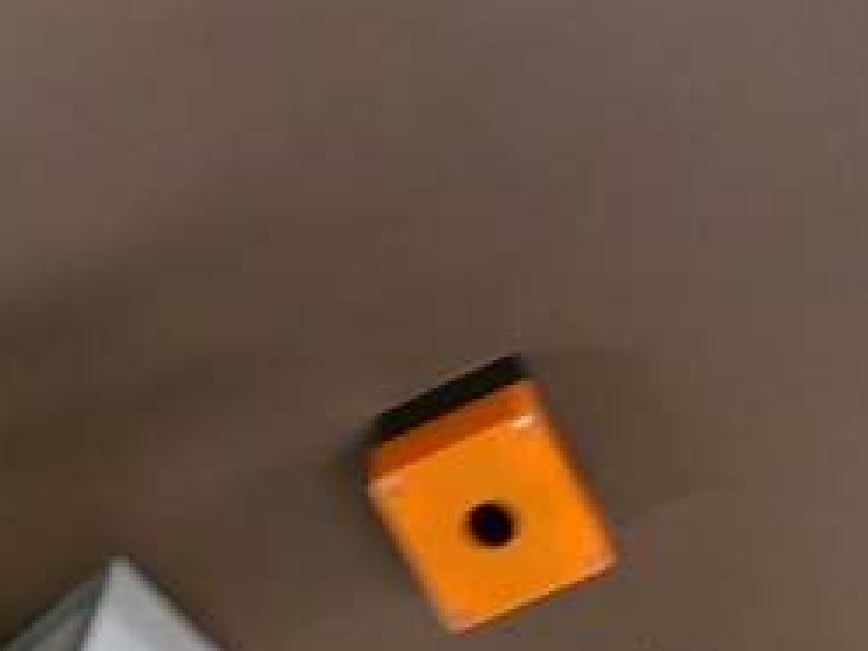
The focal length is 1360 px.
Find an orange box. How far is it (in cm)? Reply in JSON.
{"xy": [491, 519], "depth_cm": 56.7}
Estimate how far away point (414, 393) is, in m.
0.611
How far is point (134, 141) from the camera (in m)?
0.587
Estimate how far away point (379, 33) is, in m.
0.566
